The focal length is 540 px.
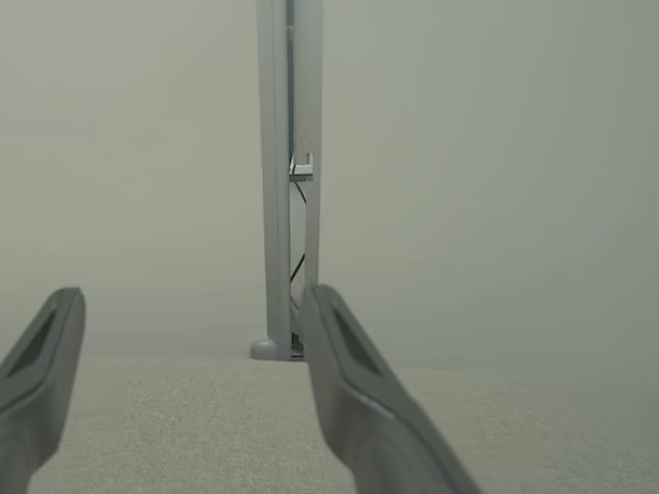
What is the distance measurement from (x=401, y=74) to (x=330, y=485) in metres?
0.474

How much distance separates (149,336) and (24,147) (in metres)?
0.314

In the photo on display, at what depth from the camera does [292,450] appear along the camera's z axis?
0.345 m

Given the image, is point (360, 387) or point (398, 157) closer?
point (360, 387)

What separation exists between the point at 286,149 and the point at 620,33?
1.212 feet

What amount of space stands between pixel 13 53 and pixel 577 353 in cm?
79.5

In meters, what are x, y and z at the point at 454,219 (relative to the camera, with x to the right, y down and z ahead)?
(0.143, -0.033, 0.701)

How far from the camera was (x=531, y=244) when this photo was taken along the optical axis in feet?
2.333

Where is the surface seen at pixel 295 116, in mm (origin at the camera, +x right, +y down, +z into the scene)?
(-40, -159, 661)

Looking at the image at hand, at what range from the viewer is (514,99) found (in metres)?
0.656

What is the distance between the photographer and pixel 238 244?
0.698 metres

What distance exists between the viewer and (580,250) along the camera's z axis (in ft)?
2.342

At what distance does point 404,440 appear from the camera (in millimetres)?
77

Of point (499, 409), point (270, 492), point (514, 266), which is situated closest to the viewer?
point (270, 492)

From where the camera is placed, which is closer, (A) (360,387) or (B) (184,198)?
(A) (360,387)

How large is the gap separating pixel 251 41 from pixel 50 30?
0.250 m

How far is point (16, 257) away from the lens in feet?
2.209

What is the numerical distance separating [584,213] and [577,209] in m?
0.010

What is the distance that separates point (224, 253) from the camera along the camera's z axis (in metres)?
0.700

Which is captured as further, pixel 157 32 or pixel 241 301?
pixel 241 301

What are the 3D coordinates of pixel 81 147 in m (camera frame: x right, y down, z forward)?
(-0.315, -0.128, 0.635)

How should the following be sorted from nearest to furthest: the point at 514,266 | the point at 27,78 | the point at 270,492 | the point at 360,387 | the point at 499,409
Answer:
the point at 360,387
the point at 270,492
the point at 499,409
the point at 27,78
the point at 514,266

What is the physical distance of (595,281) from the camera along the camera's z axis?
28.60 inches
